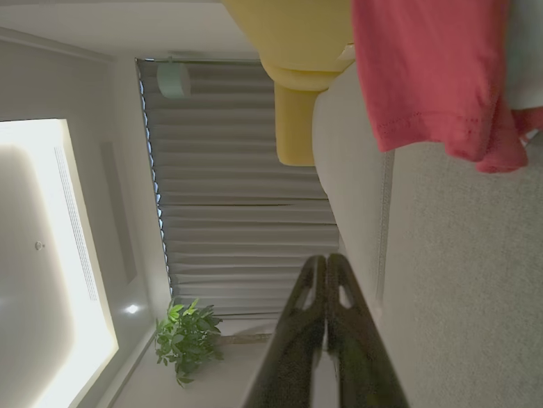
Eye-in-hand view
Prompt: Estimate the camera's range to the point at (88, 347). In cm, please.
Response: 357.2 centimeters

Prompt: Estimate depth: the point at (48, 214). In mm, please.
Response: 3144 millimeters

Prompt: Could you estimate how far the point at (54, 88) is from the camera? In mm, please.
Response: 3006 millimeters

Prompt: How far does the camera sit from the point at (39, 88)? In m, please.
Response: 2.834 meters

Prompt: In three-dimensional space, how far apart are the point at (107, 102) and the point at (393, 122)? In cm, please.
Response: 402.9 centimeters

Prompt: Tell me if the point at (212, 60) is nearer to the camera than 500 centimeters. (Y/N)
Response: Y

